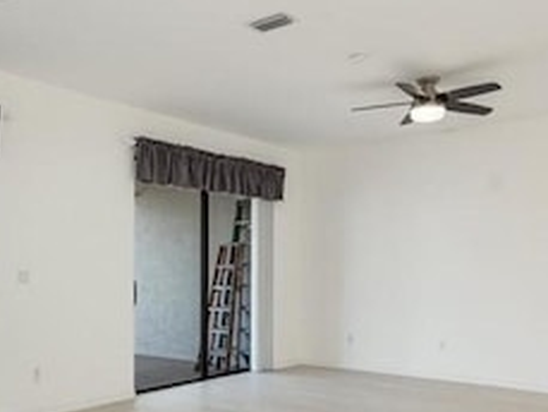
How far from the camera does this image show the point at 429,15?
411cm

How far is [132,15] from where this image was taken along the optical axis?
3845 mm

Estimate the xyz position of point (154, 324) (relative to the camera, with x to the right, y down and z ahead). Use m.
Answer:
(-1.72, 1.70, 8.61)

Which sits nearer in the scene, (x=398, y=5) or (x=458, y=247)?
(x=398, y=5)

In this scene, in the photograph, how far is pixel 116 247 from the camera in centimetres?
562

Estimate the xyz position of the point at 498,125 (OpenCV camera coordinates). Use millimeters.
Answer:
(2241, -771, 7104)

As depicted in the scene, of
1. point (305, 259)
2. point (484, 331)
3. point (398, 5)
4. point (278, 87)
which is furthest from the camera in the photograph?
point (305, 259)

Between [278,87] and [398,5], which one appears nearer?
[398,5]

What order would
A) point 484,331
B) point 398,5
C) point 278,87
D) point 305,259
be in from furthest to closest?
point 305,259
point 484,331
point 278,87
point 398,5

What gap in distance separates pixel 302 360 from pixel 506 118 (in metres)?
3.64

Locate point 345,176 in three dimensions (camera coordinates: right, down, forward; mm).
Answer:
(814, -320, 8083)

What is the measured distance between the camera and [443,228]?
7.35 m

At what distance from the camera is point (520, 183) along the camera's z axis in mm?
6947

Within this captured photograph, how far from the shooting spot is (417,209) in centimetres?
753

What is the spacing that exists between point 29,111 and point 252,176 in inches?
115

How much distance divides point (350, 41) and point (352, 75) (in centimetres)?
76

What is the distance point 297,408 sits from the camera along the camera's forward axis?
5.53 metres

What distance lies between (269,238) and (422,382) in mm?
2391

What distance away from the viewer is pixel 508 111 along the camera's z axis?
6605 millimetres

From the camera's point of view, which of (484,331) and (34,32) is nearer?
(34,32)

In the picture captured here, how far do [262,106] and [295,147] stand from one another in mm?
2066

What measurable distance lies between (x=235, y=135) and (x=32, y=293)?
10.6 ft

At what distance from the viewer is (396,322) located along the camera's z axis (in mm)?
7551
